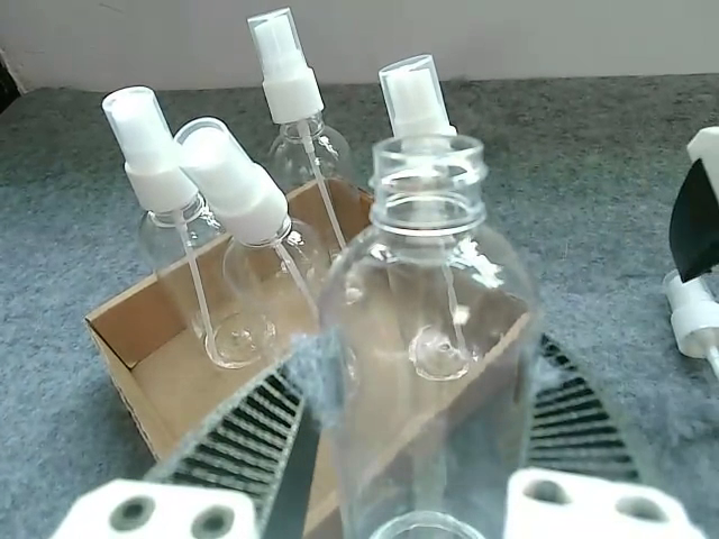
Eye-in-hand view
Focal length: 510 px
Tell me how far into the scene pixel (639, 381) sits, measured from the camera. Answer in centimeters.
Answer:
Approx. 23 centimeters
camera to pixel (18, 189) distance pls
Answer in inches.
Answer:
Approx. 16 inches
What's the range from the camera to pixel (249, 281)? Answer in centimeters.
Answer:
Approx. 19 centimeters
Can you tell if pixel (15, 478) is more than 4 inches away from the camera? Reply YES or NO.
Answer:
YES
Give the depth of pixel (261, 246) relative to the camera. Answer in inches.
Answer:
Approx. 7 inches
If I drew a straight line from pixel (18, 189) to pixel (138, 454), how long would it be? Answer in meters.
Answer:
Approx. 0.28 meters
